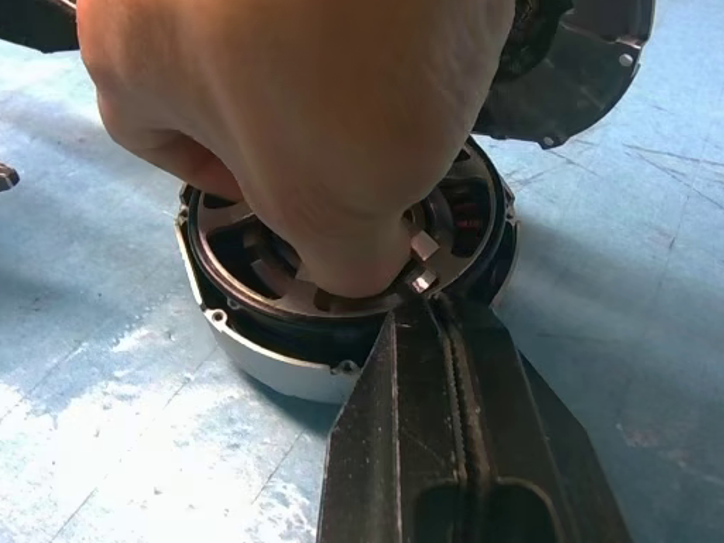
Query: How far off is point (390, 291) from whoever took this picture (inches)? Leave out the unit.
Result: 4.4
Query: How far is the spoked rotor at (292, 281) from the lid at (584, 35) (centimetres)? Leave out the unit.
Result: 7.5
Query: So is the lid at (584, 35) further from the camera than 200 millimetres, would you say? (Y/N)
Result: N
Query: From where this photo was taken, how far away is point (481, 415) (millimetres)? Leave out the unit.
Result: 64
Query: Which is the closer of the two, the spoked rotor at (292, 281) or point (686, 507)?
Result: spoked rotor at (292, 281)
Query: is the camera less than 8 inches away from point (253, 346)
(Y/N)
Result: Y
